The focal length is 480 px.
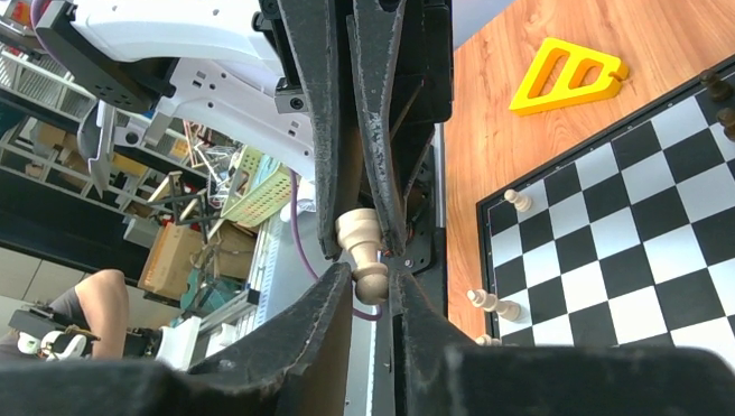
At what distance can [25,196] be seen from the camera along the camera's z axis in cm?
408.7

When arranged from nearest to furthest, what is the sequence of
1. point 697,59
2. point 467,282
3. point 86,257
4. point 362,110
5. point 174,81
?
point 362,110
point 697,59
point 174,81
point 467,282
point 86,257

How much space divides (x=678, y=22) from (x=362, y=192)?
433 mm

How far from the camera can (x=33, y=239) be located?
3984mm

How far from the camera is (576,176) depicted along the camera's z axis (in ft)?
1.425

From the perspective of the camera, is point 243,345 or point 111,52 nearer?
point 243,345

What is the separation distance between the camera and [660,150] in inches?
14.82

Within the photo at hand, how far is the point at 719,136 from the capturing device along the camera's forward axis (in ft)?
1.122

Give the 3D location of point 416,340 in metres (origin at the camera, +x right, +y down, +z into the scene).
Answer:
(0.009, 0.023, 0.085)

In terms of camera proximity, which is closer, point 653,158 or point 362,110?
point 362,110

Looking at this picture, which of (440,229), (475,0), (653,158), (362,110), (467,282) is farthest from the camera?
(475,0)

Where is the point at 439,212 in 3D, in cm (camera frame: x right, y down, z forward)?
(9.4, 0.6, 61.9)

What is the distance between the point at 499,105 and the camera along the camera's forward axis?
606mm

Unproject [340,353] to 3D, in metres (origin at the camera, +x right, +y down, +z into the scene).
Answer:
(-0.006, 0.033, 0.110)

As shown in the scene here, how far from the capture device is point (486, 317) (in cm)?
45.5

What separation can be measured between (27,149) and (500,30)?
183.09 inches

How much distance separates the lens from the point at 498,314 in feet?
1.391

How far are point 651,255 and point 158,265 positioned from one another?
3845 millimetres

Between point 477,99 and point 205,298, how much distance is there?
3119 millimetres

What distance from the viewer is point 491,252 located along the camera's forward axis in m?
0.486

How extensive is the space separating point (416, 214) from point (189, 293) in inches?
133.31

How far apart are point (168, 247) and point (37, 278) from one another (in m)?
1.174

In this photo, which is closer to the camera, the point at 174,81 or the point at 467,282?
the point at 174,81
